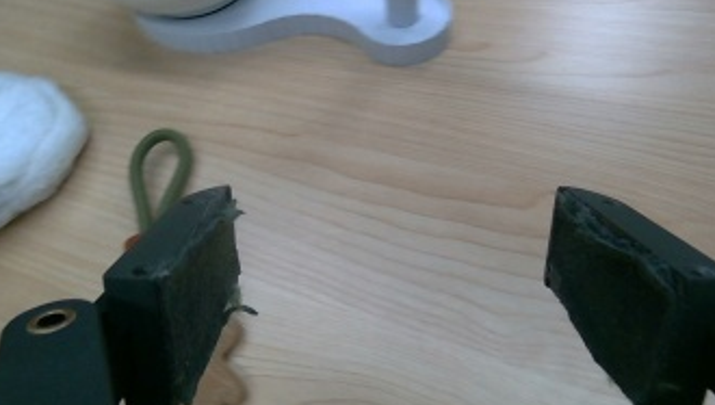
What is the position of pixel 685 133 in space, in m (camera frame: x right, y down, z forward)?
(0.163, -0.035, 0.233)

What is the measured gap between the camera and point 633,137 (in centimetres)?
23.5

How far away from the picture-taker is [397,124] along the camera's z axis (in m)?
0.26

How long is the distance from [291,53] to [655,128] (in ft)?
0.69

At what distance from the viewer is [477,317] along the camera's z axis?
0.20m

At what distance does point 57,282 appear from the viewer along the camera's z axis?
0.751 ft

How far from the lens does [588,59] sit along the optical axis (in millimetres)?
265

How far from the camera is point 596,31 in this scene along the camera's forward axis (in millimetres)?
276

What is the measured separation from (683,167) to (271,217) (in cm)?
19.9

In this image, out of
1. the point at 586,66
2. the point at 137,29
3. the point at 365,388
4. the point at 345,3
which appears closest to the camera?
the point at 365,388

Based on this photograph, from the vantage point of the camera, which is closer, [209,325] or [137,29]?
[209,325]

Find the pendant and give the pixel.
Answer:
(209, 386)

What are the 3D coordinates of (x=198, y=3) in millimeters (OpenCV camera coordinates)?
(-98, -123, 286)

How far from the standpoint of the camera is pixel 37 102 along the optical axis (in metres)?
0.26

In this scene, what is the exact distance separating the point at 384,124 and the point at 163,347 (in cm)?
20.4

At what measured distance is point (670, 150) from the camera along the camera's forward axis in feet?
0.75

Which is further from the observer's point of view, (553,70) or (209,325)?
(553,70)

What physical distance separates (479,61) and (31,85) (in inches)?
10.37
